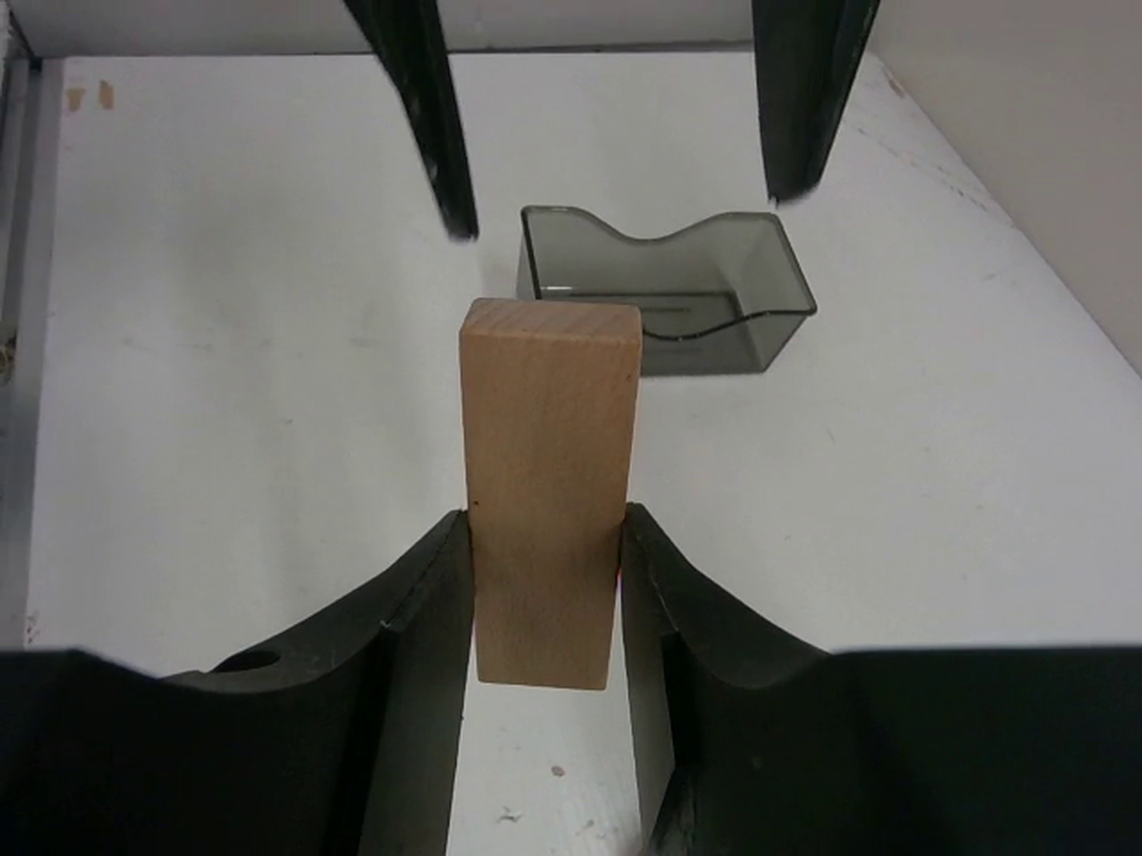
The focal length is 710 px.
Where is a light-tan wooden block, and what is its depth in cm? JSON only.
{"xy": [546, 478], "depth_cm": 13.2}
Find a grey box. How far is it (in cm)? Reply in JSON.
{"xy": [664, 289], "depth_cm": 46.7}
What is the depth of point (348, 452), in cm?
36.7
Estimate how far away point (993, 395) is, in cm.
47.1
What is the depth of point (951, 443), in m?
0.443
